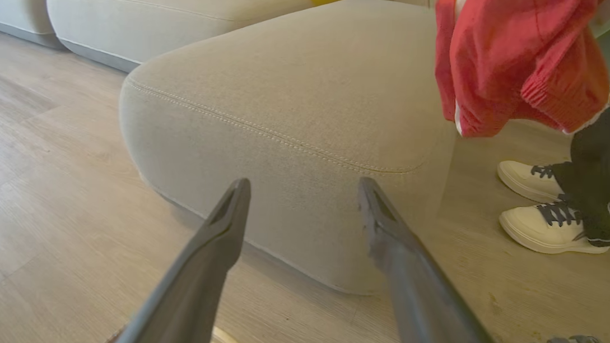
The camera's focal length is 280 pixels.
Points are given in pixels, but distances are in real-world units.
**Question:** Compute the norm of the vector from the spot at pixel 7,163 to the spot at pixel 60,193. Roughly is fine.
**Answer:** 9 inches.

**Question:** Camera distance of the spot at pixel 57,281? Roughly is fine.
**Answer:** 21 inches.

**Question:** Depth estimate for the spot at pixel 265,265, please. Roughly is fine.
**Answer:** 23 inches.

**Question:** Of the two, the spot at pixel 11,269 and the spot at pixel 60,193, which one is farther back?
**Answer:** The spot at pixel 60,193.

